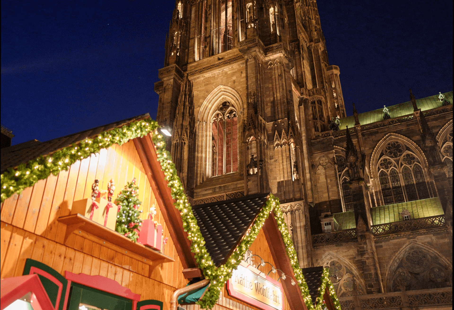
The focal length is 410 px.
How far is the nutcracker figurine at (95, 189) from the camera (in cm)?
574.2
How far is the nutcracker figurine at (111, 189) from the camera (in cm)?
606.6
